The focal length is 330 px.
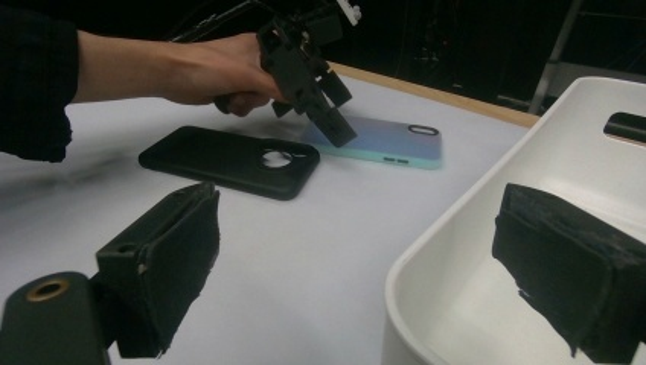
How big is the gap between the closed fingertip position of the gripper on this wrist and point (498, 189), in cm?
9.8

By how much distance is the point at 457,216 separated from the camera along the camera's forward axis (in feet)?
0.424

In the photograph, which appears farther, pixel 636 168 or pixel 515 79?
pixel 515 79

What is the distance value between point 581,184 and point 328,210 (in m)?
0.215

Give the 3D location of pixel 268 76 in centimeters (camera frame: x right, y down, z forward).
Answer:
(-4.8, -9.6, 29.9)

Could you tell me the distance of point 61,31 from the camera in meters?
0.228

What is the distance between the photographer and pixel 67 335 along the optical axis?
4.9 centimetres

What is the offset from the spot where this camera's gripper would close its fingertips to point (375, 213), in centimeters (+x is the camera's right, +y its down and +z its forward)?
(3.4, 1.6, 15.3)

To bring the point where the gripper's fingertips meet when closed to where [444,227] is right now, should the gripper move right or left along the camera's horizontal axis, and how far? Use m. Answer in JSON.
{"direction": "right", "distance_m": 0.036}

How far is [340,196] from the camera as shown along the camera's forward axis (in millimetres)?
282

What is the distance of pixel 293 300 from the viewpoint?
7.94 inches

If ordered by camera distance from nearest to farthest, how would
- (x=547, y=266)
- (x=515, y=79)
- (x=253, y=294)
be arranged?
(x=547, y=266) < (x=253, y=294) < (x=515, y=79)

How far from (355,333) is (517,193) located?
5.27 inches

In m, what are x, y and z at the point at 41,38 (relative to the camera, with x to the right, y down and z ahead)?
(-0.185, -0.096, 0.217)

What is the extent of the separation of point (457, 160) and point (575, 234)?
276 millimetres

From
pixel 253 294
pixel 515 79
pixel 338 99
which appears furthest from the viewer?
pixel 515 79

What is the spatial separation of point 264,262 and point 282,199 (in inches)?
2.55

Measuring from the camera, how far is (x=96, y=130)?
1.235 ft

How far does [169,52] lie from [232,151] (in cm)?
10.0

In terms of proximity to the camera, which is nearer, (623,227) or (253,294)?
(253,294)

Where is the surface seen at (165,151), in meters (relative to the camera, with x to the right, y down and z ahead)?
(-0.153, -0.031, 0.323)

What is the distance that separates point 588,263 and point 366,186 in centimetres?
23.2

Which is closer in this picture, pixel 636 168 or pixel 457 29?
pixel 636 168

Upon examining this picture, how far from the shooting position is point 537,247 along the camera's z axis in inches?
3.00

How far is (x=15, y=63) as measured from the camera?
0.691 ft

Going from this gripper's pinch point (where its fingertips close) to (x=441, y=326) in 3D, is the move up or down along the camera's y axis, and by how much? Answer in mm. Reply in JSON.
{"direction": "down", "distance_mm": 72}

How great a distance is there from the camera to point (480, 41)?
169.6 cm
